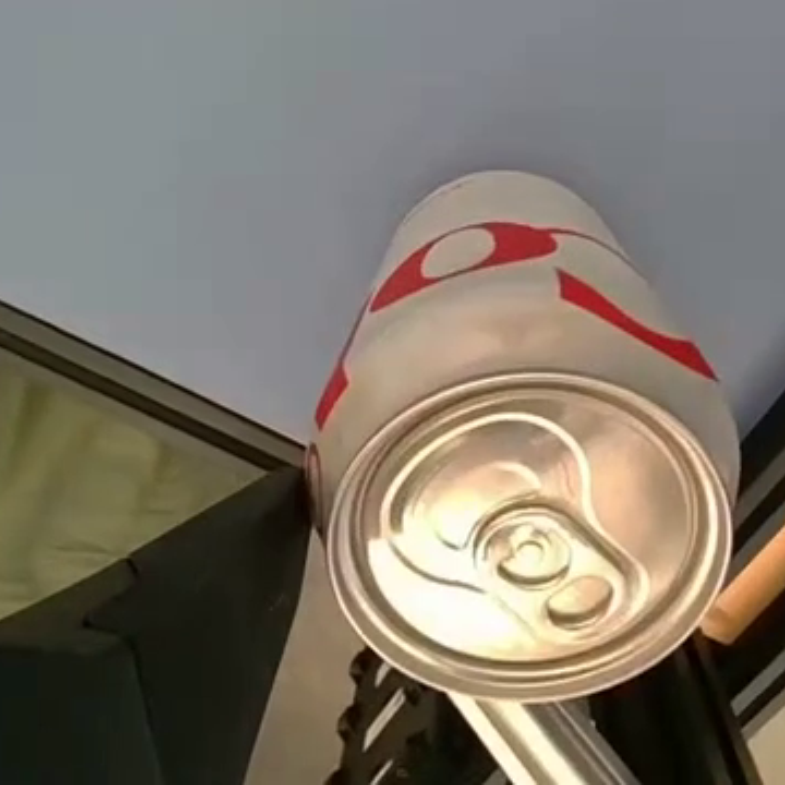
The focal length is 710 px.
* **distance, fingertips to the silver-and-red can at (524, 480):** 18 millimetres.
